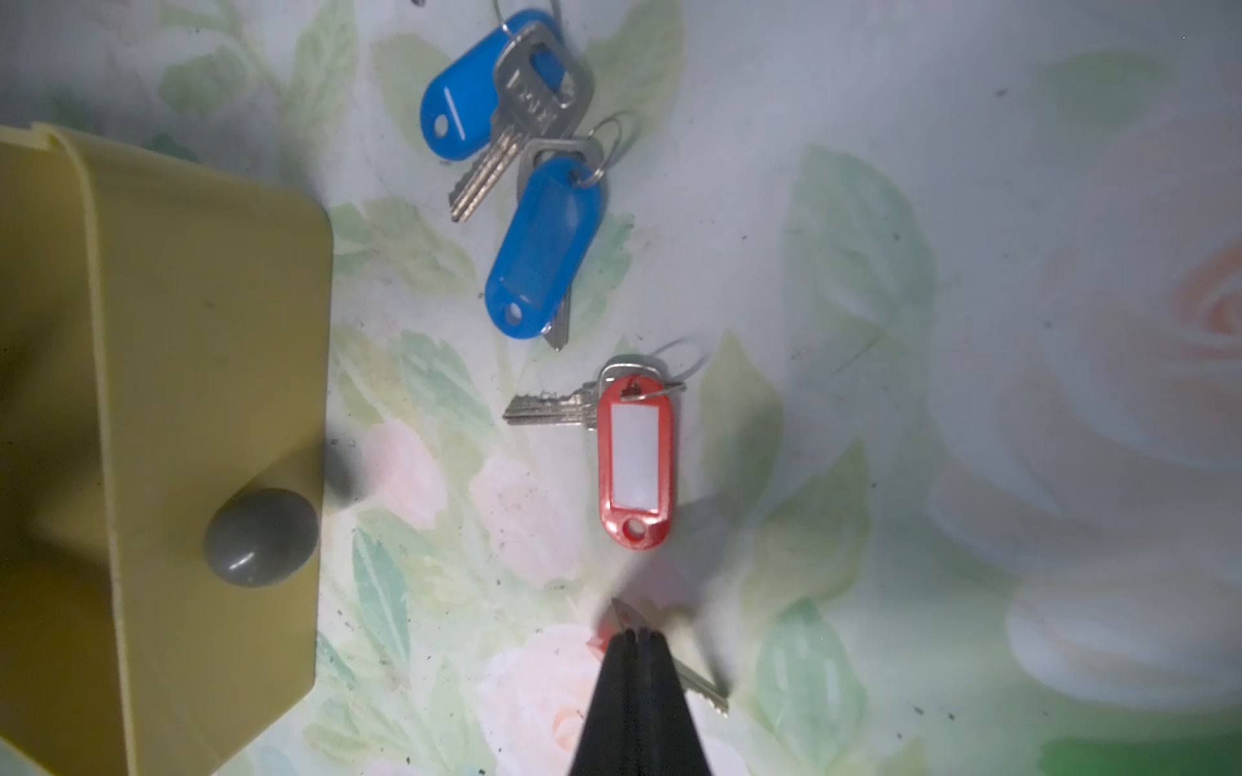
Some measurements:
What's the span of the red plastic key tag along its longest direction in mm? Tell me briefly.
Around 48 millimetres long.
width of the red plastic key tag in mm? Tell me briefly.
Maybe 22 millimetres.
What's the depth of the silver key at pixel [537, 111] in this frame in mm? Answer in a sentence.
I'd say 118 millimetres.
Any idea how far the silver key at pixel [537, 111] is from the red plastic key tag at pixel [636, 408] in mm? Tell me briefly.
About 80 millimetres, straight-line.
